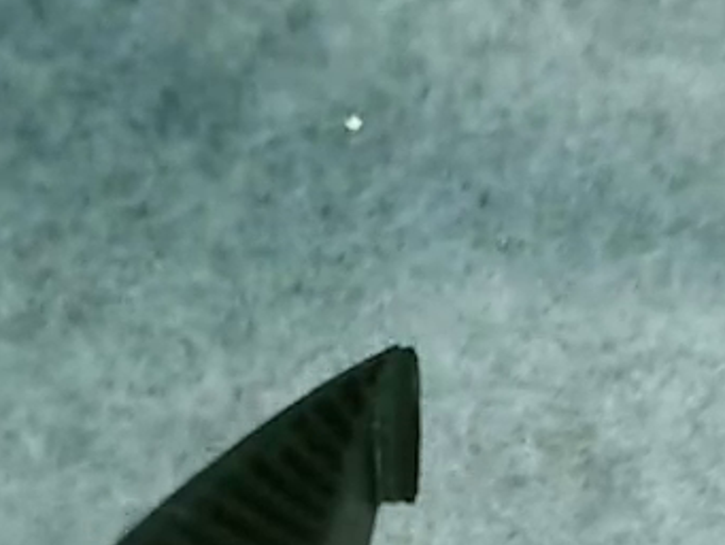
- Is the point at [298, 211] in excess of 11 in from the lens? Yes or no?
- No
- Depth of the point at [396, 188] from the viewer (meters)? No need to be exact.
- 0.13 m
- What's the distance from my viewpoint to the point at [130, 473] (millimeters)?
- 166 mm
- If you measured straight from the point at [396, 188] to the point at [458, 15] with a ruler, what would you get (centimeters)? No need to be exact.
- 3 cm
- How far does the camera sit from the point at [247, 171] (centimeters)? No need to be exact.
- 14 cm
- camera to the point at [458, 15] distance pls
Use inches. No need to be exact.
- 5 in
